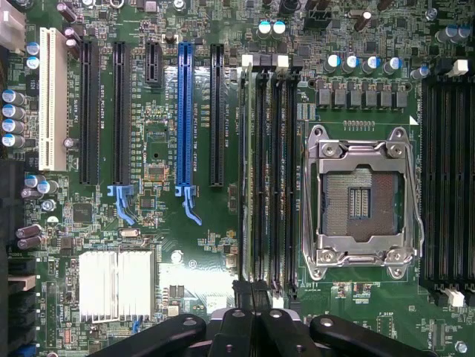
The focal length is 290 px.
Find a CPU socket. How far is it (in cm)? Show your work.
Location: (360, 211)
Edge pixels: (362, 140), (362, 265)
Apparent size = 265 - 140 = 125 px
True size ~ 8.4 cm
Depth = focal length * true size / apparent size = 290 * 8.4 / 125 = 19.5 cm
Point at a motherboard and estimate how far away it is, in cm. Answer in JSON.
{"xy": [200, 148], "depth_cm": 19.6}
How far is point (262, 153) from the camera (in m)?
0.196
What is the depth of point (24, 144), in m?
0.190
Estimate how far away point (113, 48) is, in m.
0.187
